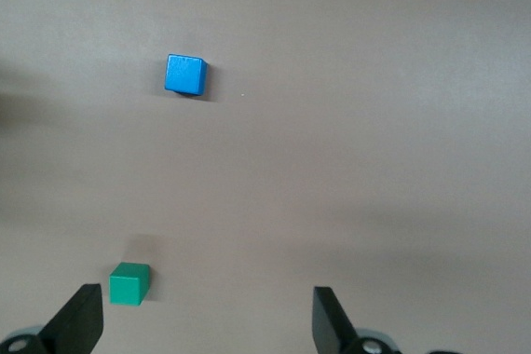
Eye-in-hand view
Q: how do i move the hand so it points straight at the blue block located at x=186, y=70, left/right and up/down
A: Left by 5.3 centimetres, up by 15.1 centimetres.
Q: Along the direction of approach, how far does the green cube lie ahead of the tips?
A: About 38.3 centimetres.
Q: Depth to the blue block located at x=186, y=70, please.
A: About 50.3 centimetres.
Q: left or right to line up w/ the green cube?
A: Left.
